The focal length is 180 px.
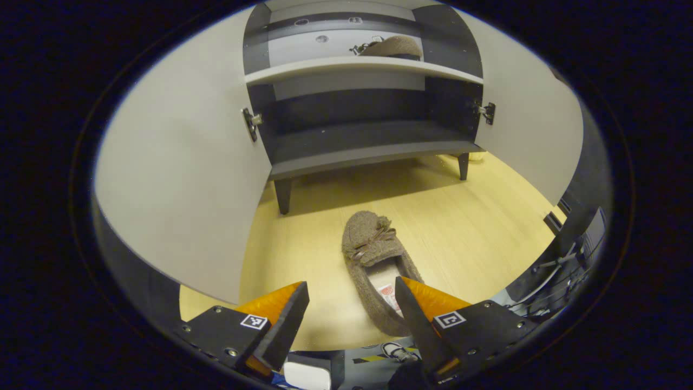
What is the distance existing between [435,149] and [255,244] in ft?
1.209

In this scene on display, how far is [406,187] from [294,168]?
23.7cm

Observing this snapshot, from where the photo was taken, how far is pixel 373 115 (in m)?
0.407

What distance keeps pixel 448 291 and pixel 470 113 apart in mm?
357

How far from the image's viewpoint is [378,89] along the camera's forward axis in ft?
1.176

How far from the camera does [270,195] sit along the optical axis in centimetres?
38.2

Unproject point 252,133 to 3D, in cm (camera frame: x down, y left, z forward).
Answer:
(-9.3, 12.2, 18.4)

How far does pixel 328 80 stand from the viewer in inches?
12.76

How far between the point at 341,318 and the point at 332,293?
1.72 inches

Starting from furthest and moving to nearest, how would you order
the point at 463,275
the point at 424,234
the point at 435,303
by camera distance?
1. the point at 424,234
2. the point at 463,275
3. the point at 435,303

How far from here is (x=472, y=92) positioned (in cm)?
20.2

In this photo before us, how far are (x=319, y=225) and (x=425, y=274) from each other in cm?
20.0

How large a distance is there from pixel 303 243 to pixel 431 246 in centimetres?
20.8

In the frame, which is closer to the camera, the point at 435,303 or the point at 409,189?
the point at 435,303

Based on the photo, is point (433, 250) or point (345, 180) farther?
point (345, 180)

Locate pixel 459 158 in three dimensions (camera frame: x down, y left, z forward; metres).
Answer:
(-0.096, -0.246, 0.313)

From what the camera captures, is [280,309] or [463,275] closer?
[280,309]

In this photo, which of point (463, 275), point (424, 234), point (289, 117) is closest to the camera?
point (463, 275)

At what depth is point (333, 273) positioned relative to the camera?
0.749 feet

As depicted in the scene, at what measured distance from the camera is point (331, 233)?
0.948 feet

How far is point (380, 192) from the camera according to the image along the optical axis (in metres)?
0.355

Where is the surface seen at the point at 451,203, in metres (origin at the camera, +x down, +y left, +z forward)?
(0.014, -0.210, 0.302)

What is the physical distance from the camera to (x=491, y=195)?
0.967ft
